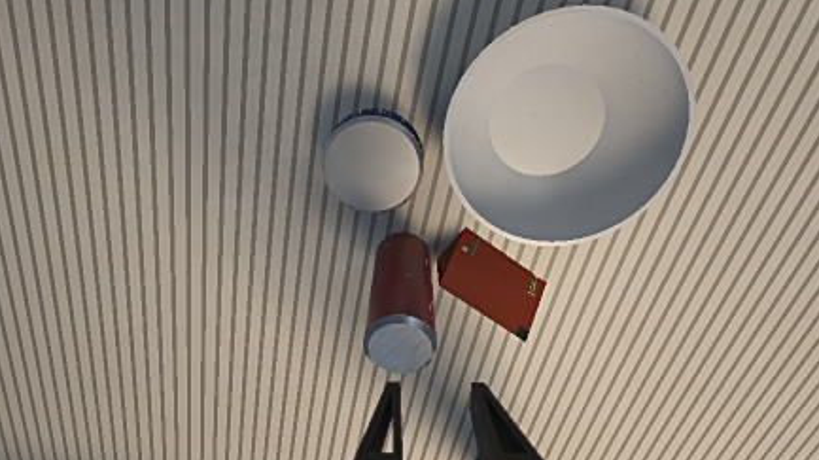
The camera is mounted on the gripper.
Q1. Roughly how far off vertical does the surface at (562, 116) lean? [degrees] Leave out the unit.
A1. 90

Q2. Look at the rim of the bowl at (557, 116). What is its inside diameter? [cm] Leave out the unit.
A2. 16.9

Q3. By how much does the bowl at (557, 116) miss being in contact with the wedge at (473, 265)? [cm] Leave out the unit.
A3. 4.9

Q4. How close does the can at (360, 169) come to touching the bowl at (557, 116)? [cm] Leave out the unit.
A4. 2.2

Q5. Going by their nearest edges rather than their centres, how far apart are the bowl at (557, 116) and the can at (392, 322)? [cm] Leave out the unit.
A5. 6.2

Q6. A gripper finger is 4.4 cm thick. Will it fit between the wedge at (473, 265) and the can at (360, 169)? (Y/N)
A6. Y

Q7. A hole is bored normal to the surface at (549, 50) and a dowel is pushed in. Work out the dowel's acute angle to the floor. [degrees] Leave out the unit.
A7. 51

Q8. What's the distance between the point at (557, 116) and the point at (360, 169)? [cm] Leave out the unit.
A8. 16.8

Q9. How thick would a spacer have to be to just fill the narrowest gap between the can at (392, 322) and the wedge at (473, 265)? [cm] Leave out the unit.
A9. 0.6

